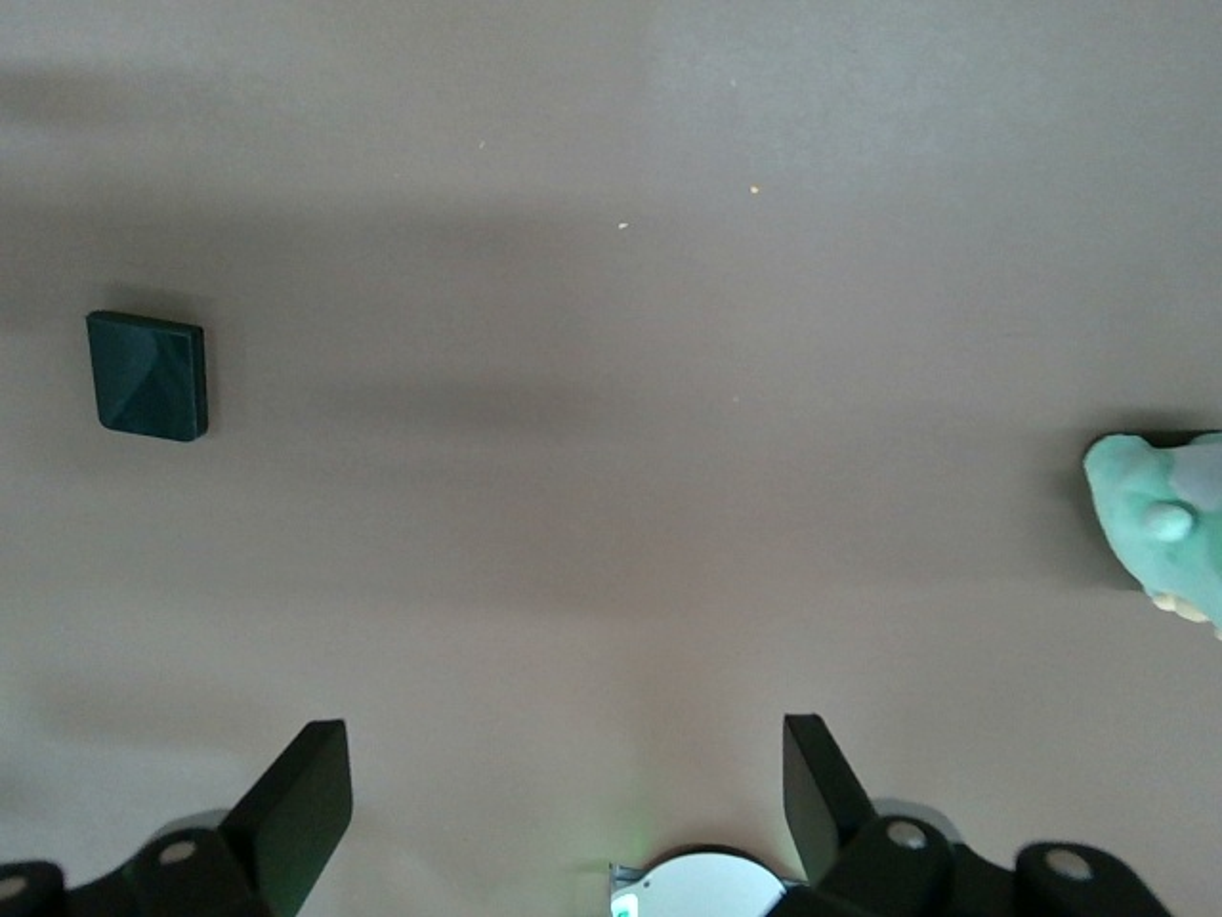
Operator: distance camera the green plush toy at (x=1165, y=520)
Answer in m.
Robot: Close to 0.421m.
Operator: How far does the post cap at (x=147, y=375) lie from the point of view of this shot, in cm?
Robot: About 50.5cm.
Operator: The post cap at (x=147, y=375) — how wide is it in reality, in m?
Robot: About 0.077m.
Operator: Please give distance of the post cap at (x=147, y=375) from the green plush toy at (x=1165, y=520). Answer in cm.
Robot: Best guess: 65.1cm.
